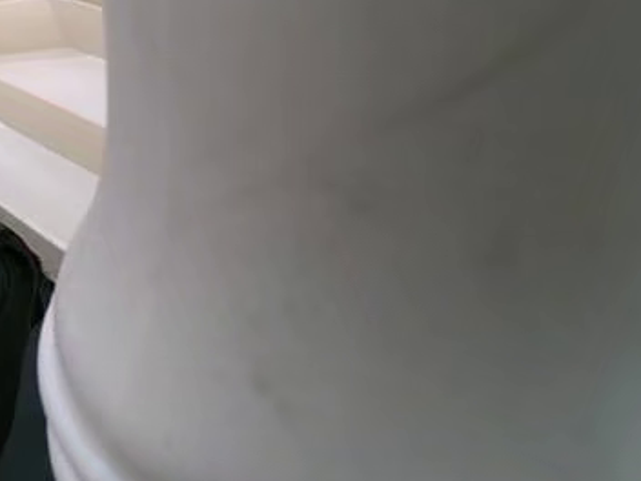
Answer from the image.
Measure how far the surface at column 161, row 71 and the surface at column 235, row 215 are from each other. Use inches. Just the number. 0.6
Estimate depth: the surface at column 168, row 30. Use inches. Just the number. 2.4
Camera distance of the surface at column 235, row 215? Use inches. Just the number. 2.3
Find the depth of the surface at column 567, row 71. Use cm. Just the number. 8.3
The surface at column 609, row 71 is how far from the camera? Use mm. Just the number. 84
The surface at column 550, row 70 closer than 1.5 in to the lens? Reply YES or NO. NO.
